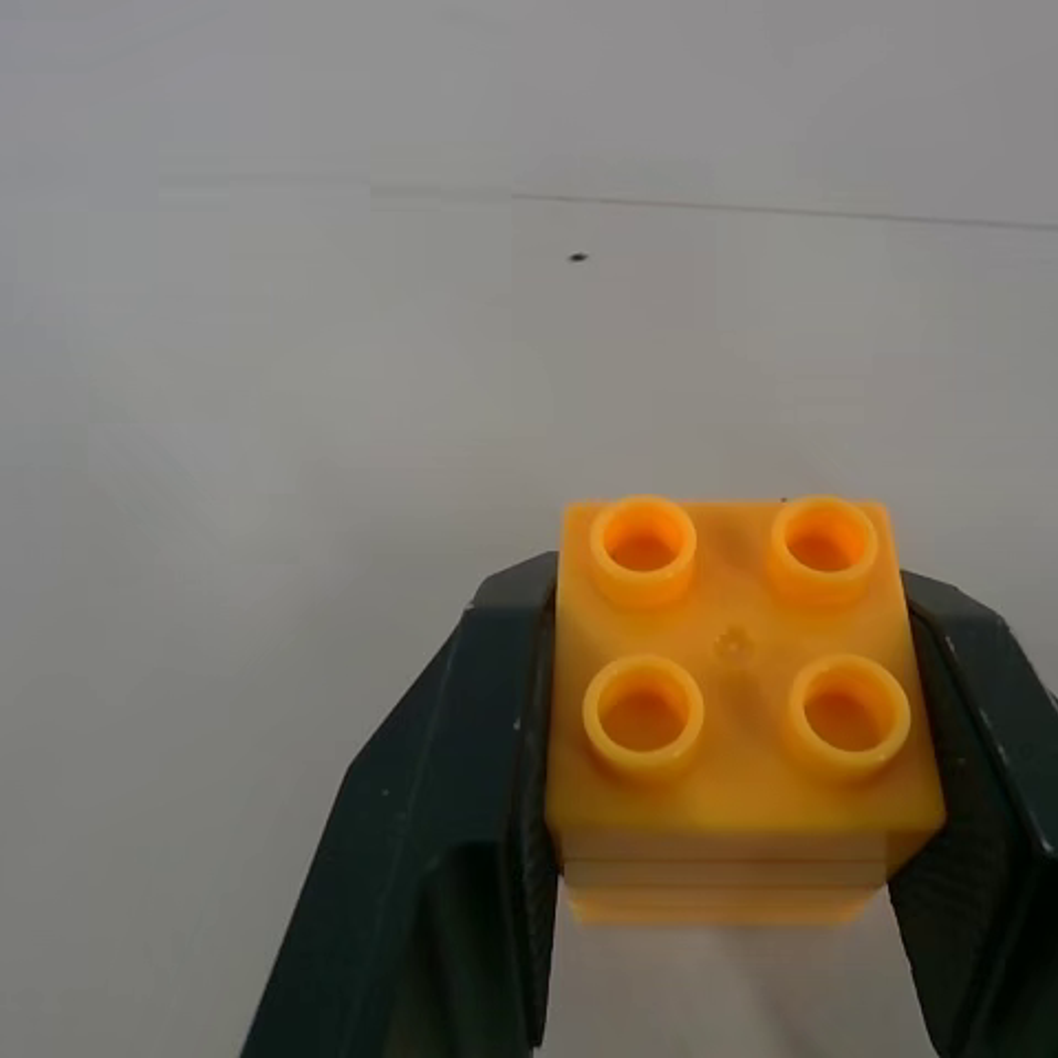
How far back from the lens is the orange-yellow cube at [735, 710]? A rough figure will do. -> Approx. 7 centimetres.
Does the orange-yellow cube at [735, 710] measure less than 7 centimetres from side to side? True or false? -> True.
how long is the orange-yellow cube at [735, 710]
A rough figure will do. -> Approx. 4 centimetres.
